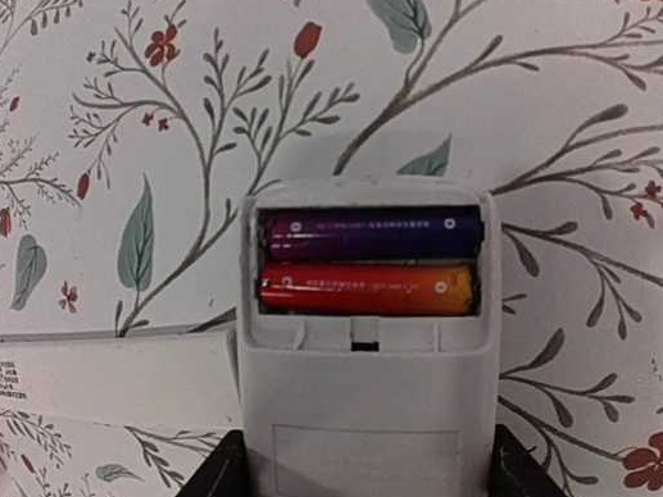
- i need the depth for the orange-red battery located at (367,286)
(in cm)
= 8
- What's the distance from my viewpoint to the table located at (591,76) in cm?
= 8
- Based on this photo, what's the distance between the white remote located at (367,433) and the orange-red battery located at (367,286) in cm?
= 3
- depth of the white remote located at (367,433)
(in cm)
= 8
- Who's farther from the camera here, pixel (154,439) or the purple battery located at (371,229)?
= pixel (154,439)
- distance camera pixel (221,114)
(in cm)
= 11
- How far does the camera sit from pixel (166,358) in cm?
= 12
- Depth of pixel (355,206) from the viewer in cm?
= 9
